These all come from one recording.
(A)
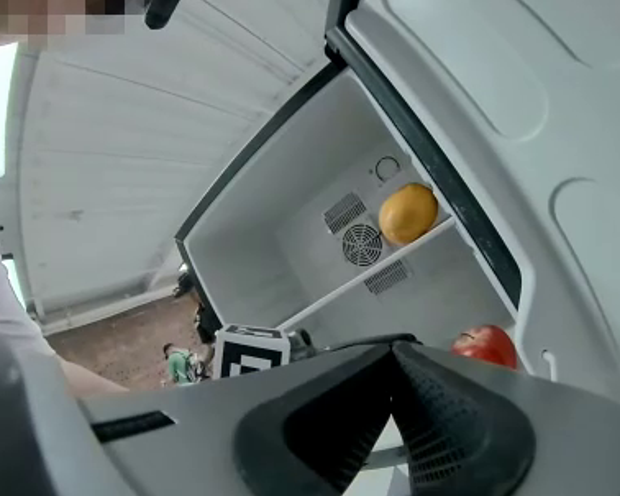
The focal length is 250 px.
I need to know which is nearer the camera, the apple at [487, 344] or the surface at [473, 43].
the surface at [473, 43]
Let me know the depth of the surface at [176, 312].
~451.4 cm
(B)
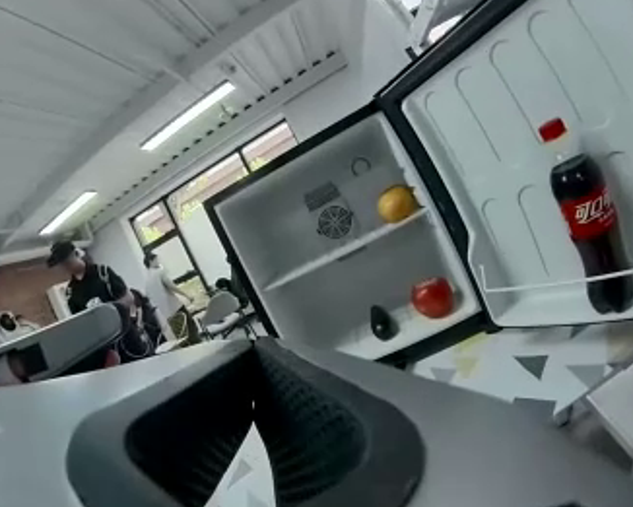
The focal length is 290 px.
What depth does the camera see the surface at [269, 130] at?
~362.6 cm
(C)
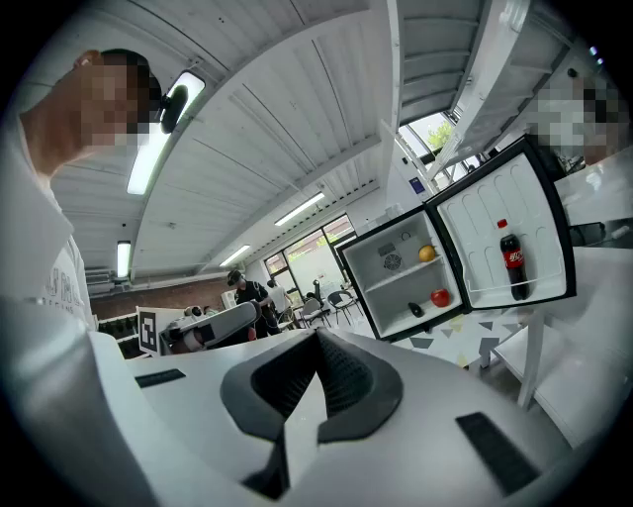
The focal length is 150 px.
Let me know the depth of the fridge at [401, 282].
~71.4 cm
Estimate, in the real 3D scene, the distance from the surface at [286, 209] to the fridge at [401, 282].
~292.4 cm
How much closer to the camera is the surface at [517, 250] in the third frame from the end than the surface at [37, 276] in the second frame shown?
320.8 cm
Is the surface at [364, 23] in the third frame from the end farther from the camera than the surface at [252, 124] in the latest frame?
no
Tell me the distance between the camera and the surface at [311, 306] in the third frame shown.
~322.1 cm
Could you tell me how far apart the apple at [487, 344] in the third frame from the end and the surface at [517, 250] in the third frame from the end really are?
~17.2 cm
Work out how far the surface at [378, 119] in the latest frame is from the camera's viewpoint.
~164.7 cm
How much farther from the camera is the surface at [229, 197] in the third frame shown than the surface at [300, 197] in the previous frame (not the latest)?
136.3 cm
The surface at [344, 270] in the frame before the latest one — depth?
~76.3 cm
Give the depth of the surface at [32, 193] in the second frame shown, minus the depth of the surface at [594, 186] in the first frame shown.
236.6 cm
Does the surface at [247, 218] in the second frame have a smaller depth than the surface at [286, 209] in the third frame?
yes
